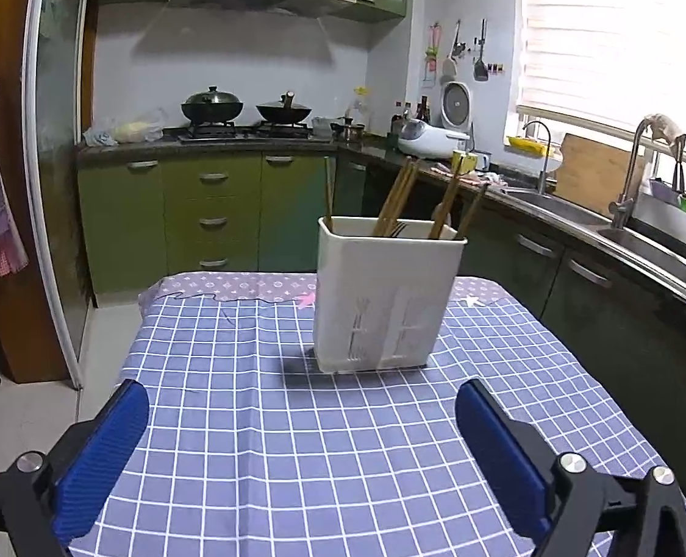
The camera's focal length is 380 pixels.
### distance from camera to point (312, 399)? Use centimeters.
36.4 centimeters

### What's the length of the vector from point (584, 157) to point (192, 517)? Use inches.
64.0 inches

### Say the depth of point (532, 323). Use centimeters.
55.5 centimeters

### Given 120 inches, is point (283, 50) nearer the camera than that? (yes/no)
Yes

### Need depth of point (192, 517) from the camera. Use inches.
8.7 inches

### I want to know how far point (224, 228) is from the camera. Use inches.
69.6 inches

